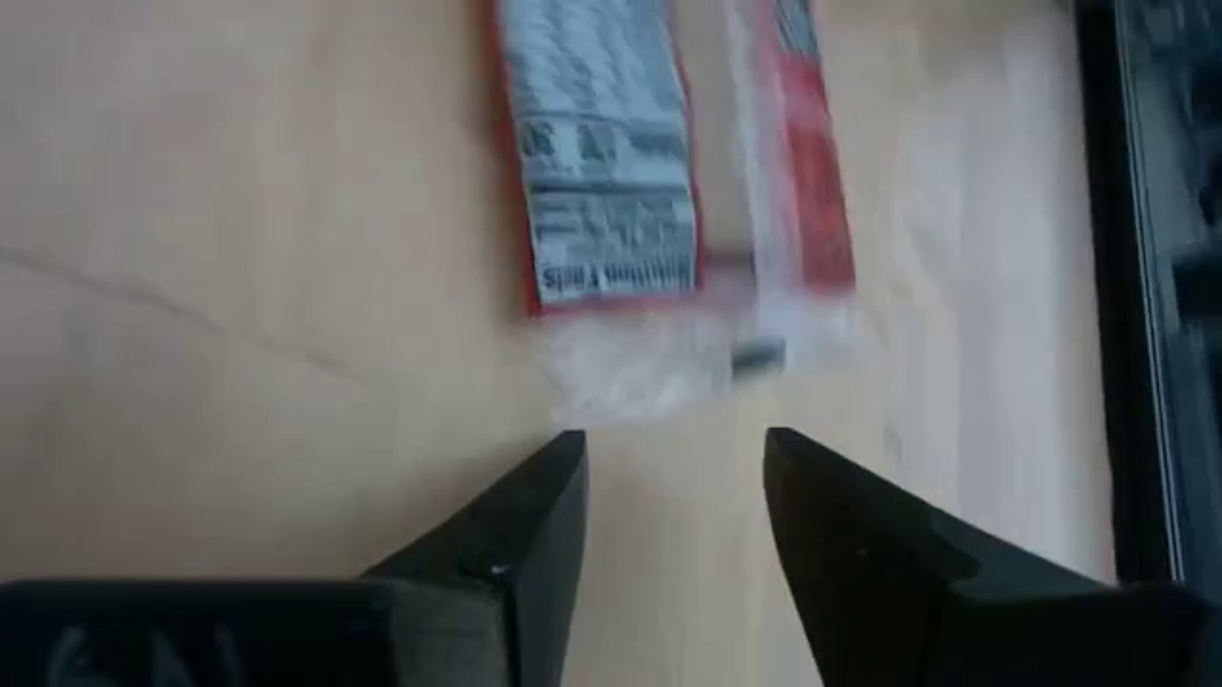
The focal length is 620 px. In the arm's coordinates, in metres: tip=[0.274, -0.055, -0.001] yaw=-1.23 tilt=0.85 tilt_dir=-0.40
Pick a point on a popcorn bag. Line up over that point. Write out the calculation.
Popcorn bag: at (676, 172)
Going straight down, the gripper lands at: (626, 454)
Gap right in the picture ≈ 0.007 m
Gap up in the picture ≈ 0.058 m
Picture right, in the arm's axes = (cos(yaw), sin(yaw)) = (cos(-1.23), sin(-1.23)) = (0.334, -0.942)
Picture up, in the arm's axes = (-sin(yaw), cos(yaw)) = (0.942, 0.334)
Move = gap right · picture right + gap up · picture up = 0.007 · (0.334, -0.942) + 0.058 · (0.942, 0.334) = (0.057, 0.013) m
Target = tip + move = (0.274, -0.055) + (0.057, 0.013) = (0.331, -0.042) m
Length of the move = √(0.057² + 0.013²) = 0.058 m
Already lined up (within 0.02 m)? 0.058 ≥ 0.02, so no
